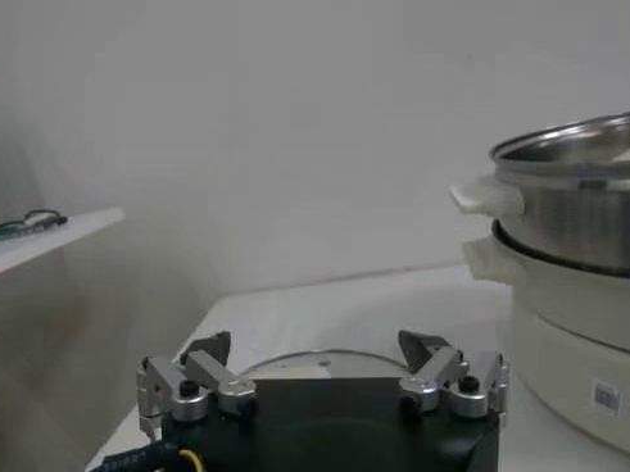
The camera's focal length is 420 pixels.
Prompt: Let me know how far beyond the spot at pixel (590, 271) the spot at pixel (313, 294) sits along the viewing direction. Measure in centimetres. Answer in JSON.
Response: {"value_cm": 43.1}

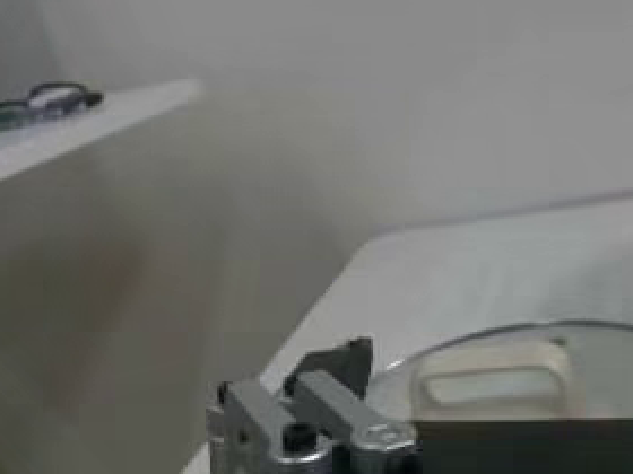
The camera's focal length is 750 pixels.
Prompt: Let me know how far beyond the spot at pixel (629, 217) the spot at pixel (236, 23) sits along the viewing direction. Measure in centimetres. Answer in JSON.
Response: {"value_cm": 13.0}

